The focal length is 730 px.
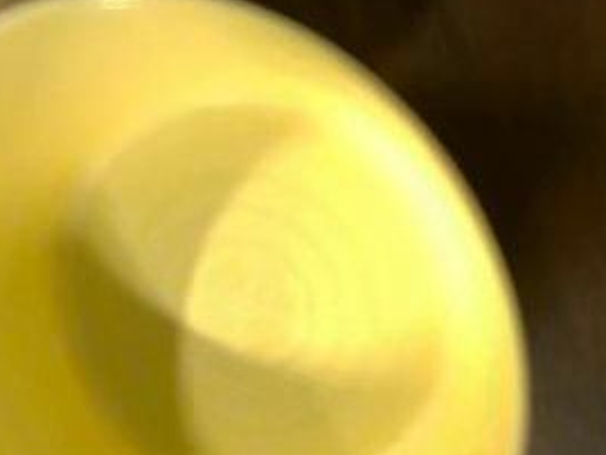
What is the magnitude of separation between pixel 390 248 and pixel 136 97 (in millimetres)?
57

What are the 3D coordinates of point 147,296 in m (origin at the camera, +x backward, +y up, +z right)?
(-0.165, -0.015, -0.035)

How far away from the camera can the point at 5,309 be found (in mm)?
157

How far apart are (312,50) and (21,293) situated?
89 millimetres

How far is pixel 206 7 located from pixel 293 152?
0.044m

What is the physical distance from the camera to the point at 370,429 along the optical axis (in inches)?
5.96

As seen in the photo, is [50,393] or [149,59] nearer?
[149,59]

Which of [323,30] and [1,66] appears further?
[323,30]

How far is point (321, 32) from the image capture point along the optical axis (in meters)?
0.145

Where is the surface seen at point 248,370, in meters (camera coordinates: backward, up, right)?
(-0.160, -0.031, -0.012)

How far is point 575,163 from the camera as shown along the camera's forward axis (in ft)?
0.438

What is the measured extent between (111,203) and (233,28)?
0.205ft

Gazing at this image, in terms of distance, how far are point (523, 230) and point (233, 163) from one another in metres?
0.060

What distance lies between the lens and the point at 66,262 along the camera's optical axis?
0.166 metres

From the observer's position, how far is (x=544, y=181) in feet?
0.446

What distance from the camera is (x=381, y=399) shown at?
150 mm

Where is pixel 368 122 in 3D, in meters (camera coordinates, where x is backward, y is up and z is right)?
(-0.137, 0.019, 0.012)

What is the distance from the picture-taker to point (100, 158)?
15.6 centimetres

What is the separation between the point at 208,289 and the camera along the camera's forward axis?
16.0 cm

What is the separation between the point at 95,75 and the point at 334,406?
0.081m
